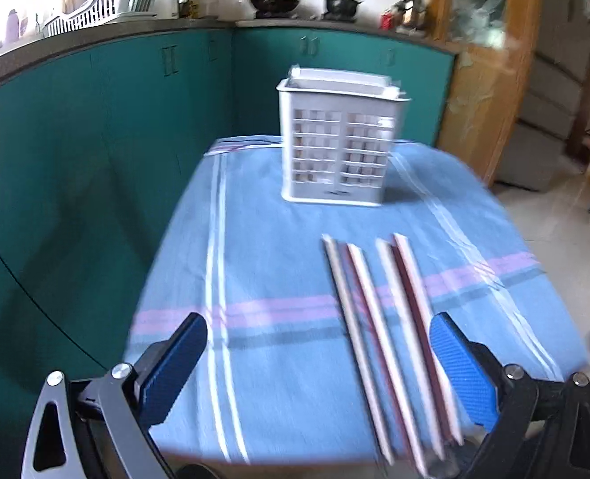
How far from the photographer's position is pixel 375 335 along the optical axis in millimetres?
227

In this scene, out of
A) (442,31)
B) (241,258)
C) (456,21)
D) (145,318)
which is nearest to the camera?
(145,318)

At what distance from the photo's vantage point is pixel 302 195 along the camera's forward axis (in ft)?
1.21

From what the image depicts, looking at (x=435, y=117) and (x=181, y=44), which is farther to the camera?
(x=435, y=117)

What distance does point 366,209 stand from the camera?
1.198ft

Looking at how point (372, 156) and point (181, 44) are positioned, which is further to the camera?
point (181, 44)

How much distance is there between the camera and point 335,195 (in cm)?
36.3

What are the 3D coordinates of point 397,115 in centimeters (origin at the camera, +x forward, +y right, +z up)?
(27.1, 11.4, 14.1)

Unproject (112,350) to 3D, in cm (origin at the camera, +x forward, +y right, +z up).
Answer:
(55.5, -48.4, -28.9)

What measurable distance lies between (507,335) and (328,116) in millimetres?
315

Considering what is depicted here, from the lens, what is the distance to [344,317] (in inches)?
9.56

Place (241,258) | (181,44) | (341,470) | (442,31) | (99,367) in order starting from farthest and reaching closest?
1. (442,31)
2. (181,44)
3. (99,367)
4. (241,258)
5. (341,470)

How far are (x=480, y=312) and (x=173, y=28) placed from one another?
3.457 ft

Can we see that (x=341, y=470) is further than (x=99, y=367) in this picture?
No

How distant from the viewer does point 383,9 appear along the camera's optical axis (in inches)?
52.85

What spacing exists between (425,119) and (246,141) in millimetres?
1412

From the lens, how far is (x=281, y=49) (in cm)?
124.6

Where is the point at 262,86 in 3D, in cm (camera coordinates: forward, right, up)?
(140.3, -20.4, 88.2)

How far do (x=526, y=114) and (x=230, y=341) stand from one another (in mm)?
1948

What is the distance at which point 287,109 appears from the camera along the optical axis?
0.931 feet

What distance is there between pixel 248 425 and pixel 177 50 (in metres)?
1.03

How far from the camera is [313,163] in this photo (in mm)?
332

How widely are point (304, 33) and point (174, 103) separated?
87.0 cm
